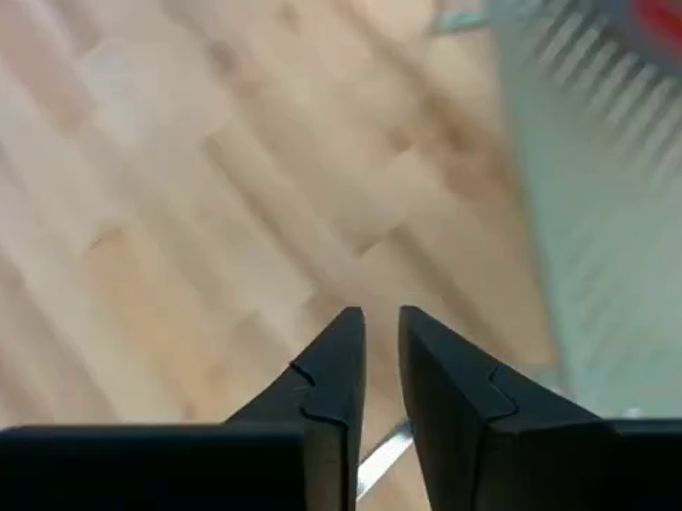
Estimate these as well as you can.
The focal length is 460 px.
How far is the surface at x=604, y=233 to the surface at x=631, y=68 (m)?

~0.138 meters

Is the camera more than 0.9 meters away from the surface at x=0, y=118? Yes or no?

no

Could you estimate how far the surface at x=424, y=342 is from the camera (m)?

Around 0.085 meters.

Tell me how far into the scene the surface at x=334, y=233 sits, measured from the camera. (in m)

Roughly 0.365 meters from the viewpoint.

